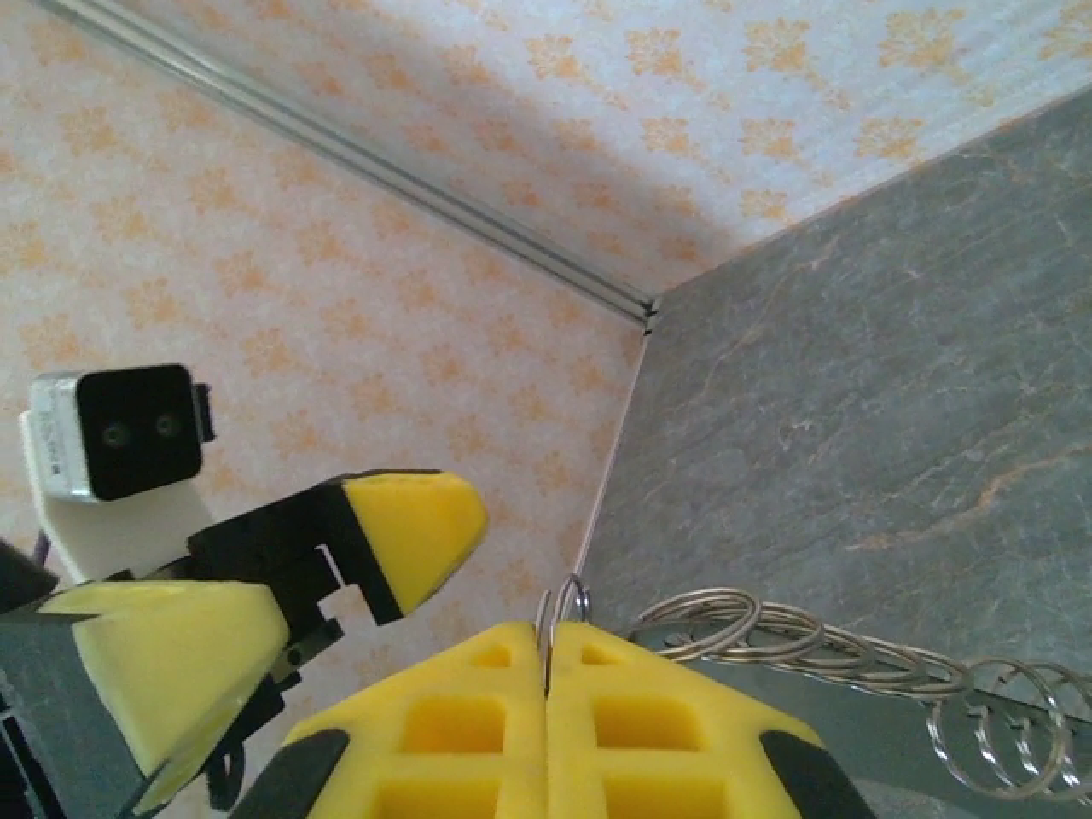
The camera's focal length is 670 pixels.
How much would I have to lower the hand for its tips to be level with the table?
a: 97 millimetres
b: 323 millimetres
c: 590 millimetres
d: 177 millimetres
b
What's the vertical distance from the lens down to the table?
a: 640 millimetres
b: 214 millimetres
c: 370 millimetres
c
